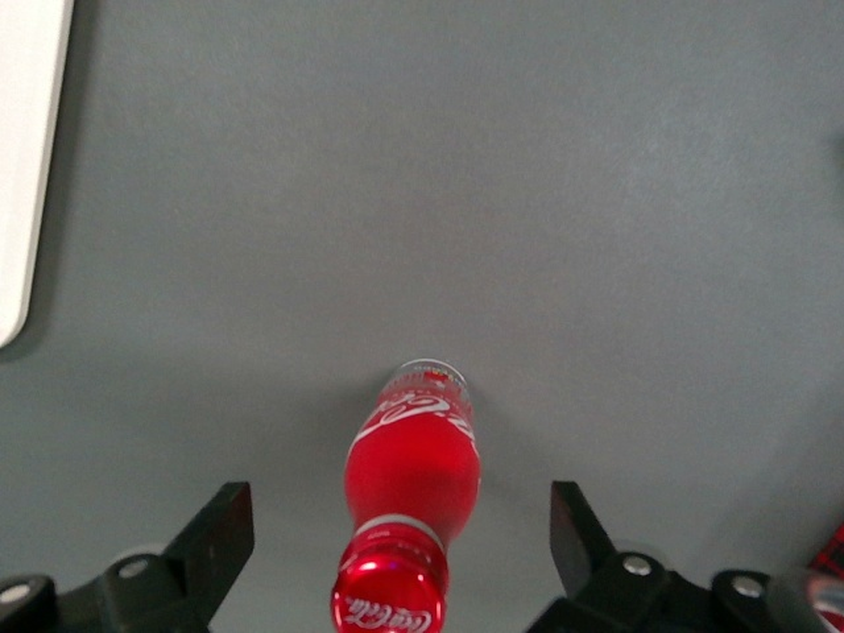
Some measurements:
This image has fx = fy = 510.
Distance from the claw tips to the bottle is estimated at 1 inch.
